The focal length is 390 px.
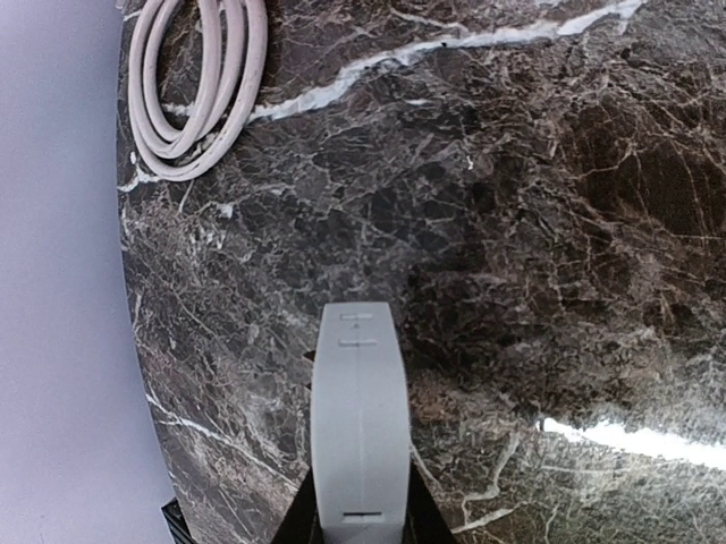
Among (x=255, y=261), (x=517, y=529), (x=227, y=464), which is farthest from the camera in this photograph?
(x=227, y=464)

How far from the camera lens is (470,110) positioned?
0.095 metres

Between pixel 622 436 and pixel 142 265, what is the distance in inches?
10.03

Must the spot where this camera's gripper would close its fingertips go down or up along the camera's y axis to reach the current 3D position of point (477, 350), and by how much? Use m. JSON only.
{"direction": "up", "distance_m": 0.031}

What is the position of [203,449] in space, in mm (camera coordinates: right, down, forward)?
(-101, 119, 231)

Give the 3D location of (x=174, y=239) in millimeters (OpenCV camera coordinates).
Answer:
(-95, -18, 191)

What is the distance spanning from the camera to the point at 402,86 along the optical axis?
0.104 metres

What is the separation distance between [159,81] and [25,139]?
0.119 meters

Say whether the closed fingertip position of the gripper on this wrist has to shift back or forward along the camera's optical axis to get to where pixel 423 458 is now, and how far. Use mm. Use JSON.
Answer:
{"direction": "forward", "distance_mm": 36}

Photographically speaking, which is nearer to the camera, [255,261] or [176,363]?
[255,261]

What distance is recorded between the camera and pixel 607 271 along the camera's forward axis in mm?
84

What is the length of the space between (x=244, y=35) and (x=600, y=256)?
143mm

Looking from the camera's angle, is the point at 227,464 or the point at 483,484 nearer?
the point at 483,484

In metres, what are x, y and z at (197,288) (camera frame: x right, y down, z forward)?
(-0.078, 0.008, 0.186)

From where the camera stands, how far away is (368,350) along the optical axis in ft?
0.243

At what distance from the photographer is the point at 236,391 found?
187 mm

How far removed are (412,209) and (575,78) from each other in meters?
0.059

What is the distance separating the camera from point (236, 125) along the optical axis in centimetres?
13.9

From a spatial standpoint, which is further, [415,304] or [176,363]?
[176,363]

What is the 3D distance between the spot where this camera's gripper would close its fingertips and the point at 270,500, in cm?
14.1

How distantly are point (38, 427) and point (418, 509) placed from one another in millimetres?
321

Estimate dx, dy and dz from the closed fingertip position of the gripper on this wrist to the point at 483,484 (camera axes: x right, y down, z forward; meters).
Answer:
(0.043, 0.019, 0.024)

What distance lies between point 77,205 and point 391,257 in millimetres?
240

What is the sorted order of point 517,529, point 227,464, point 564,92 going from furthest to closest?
point 227,464 → point 517,529 → point 564,92

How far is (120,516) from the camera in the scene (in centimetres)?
30.3

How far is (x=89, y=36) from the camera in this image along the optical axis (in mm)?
198

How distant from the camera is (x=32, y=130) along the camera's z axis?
0.189m
